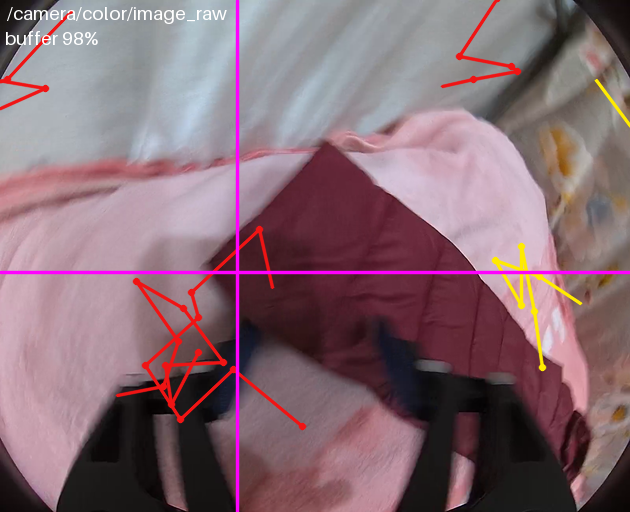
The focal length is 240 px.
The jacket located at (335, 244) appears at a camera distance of 13 cm.
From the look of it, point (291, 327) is 11 cm from the camera.
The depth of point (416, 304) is 14 cm.
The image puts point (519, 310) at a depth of 20 cm.
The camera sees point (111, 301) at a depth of 9 cm.
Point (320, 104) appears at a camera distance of 18 cm.
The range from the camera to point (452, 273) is 17 cm.
